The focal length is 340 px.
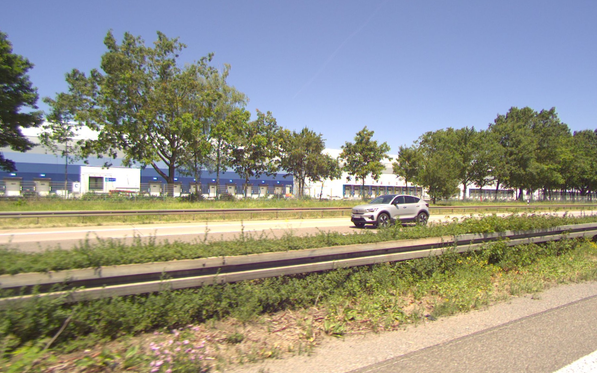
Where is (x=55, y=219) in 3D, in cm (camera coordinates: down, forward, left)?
(182, 1971, 1396)

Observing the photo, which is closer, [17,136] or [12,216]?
[12,216]

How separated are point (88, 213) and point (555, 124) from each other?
266 feet

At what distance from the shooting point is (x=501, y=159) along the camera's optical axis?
62.8 meters

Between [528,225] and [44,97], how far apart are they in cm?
3892

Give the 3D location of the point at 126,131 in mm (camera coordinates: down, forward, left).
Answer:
(-5833, 37772, 19007)

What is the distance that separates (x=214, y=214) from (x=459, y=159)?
49.5m

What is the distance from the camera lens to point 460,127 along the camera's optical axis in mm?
64351

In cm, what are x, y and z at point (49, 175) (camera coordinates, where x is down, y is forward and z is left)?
(-237, 7535, 5488)

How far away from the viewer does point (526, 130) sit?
65.9m

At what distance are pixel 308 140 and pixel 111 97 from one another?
900 inches

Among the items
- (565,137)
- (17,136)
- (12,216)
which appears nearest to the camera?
(12,216)

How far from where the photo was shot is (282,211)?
28.4m

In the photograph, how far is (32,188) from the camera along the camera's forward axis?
74.0m

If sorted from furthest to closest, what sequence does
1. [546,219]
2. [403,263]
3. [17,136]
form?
[17,136]
[546,219]
[403,263]

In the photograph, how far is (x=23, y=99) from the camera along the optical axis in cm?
3033

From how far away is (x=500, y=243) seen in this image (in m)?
6.42

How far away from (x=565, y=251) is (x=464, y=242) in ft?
12.0

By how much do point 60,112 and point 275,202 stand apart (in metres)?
22.5

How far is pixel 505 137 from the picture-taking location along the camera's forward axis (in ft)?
218

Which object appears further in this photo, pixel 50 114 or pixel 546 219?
pixel 50 114

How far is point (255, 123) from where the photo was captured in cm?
4283

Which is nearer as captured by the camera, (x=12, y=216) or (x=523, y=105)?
(x=12, y=216)
